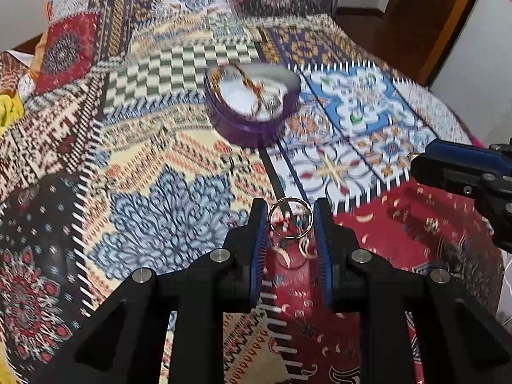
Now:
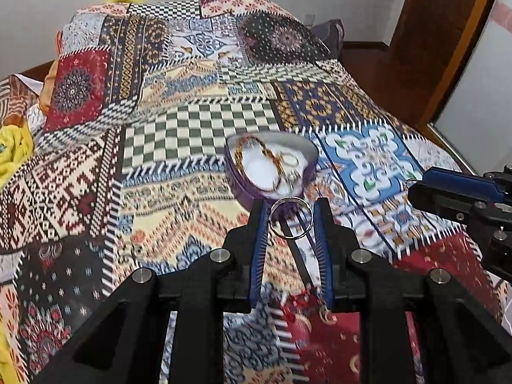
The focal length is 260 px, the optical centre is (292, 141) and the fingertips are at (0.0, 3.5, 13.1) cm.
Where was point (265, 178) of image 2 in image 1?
[244, 104]
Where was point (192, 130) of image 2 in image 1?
[174, 69]
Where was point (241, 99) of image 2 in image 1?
[225, 41]
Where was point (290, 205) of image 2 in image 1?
[270, 134]
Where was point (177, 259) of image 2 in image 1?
[150, 189]
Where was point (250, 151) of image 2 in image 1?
[231, 83]
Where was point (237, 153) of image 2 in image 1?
[214, 75]
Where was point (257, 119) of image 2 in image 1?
[241, 58]
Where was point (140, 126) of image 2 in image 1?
[124, 70]
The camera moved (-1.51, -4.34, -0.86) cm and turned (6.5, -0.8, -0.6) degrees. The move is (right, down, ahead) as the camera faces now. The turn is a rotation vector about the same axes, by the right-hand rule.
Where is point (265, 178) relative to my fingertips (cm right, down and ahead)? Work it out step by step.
Same point in image 1: (244, 104)
Lens distortion: small
Without the rotation = (244, 104) rotated by (-6.5, 0.8, 0.6) degrees = (248, 133)
Shift in y = 133 - 178 = -45 px
Pixels from centre = 133 - 141 = -8 px
Depth = (focal length × move down - pixels from centre × move ahead) / shift = (260 × (-4.34) - (-8) × (-0.86)) / (-45) = (-1128.4 - 6.88) / (-45) = -1135.28 / (-45) = 25.2 cm
Right of the camera = (x - centre x) × depth / focal length = (265 - 292) × 25.2 / 260 = -2.6 cm
Down from the camera = (y - centre y) × depth / focal length = (178 - 141) × 25.2 / 260 = 3.6 cm
Offset = (right, down, depth) - fingertips = (-2.6, 3.6, 25.2) - (0.0, 3.5, 13.1) = (-2.6, 0.1, 12.1) cm
Would closing now pinch that exact spot? no
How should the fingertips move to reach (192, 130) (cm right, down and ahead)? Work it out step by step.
Same point in image 1: (174, 69)
Lens distortion: too large to triangulate
Estimated depth ≈ 30.3 cm
Right of the camera ≈ -12.3 cm
Down from the camera ≈ -1.3 cm
Offset = (right, down, depth) - fingertips = (-12.3, -1.3, 30.3) - (0.0, 3.5, 13.1) = (-12.3, -4.8, 17.2) cm
Would closing now pinch that exact spot? no
